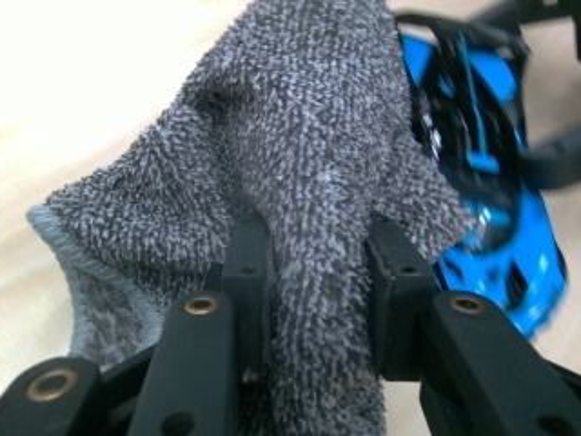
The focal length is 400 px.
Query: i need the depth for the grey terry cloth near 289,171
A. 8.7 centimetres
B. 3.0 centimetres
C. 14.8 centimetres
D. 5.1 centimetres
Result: A
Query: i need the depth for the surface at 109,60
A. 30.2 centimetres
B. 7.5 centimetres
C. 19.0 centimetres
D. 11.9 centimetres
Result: C
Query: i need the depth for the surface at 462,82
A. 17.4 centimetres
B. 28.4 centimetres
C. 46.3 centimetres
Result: A
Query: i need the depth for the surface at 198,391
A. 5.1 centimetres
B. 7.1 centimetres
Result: A
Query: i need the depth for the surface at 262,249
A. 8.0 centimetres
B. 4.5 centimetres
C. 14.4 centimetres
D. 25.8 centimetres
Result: A
